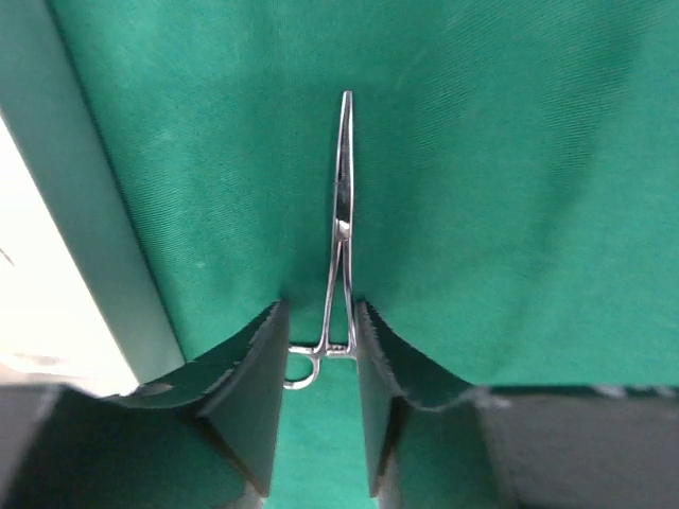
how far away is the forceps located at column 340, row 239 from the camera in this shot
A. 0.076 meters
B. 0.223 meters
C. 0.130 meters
C
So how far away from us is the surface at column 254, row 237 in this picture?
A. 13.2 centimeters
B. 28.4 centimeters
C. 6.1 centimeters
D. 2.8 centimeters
A
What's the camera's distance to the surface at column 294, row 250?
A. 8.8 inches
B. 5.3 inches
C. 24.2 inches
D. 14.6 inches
B
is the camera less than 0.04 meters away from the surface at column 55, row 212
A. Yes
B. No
B
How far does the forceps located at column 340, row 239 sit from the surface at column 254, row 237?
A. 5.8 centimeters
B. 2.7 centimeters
B
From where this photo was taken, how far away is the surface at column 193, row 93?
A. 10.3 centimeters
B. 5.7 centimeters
A
